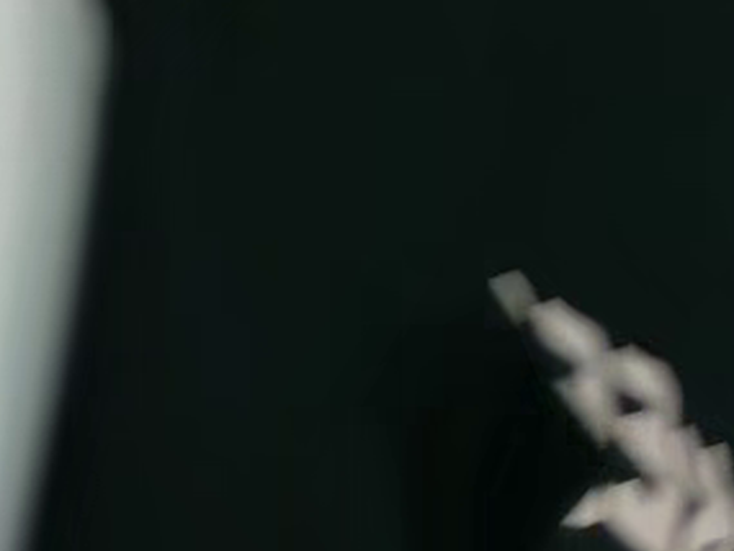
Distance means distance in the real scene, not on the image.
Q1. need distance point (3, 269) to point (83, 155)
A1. About 30 millimetres.

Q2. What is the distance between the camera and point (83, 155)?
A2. About 260 millimetres.

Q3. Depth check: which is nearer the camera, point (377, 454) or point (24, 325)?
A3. Point (24, 325).

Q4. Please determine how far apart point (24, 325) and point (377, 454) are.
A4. About 98 millimetres.

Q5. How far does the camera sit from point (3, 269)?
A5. About 239 millimetres.

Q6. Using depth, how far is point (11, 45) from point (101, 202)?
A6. About 30 millimetres.

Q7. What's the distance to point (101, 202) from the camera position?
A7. About 262 millimetres.

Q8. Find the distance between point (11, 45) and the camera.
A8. About 249 millimetres.

